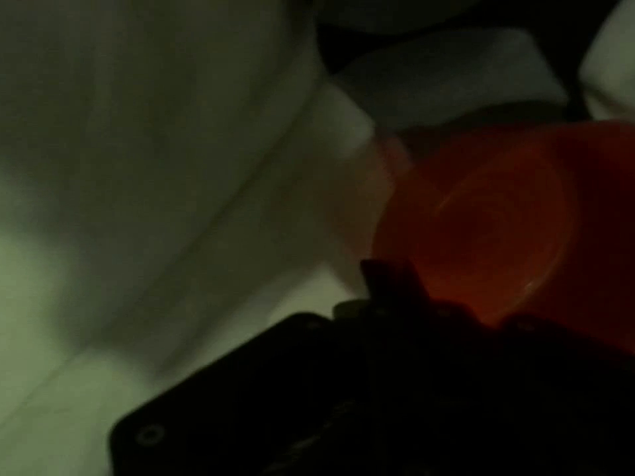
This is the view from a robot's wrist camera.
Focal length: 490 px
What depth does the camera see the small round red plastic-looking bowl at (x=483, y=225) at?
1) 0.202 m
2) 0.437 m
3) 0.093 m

1

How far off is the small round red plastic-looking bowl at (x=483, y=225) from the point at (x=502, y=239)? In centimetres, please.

1.1 cm

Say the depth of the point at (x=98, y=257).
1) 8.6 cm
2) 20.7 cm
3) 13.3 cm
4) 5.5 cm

2

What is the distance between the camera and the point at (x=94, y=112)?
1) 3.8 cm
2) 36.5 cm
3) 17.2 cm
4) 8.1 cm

3

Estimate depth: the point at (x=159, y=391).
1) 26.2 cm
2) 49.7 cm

1

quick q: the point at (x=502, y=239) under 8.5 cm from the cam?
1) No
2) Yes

1

